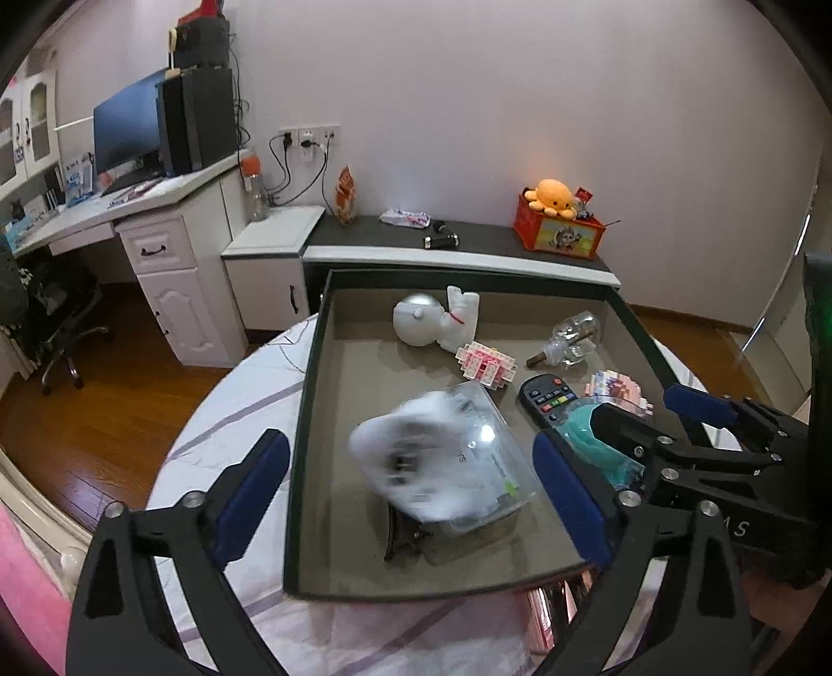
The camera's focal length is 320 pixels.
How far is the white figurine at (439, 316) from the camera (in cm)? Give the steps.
Real size: about 6.5 cm
Endpoints: (394, 308), (476, 324)
Size in the image = sqrt((476 - 394)^2 + (324 - 308)^2) = 84 px
Distance = focal length * real size / size in the image = 320 * 6.5 / 84 = 24.8 cm
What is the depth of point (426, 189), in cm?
118.1
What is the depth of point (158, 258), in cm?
75.7
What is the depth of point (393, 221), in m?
1.19
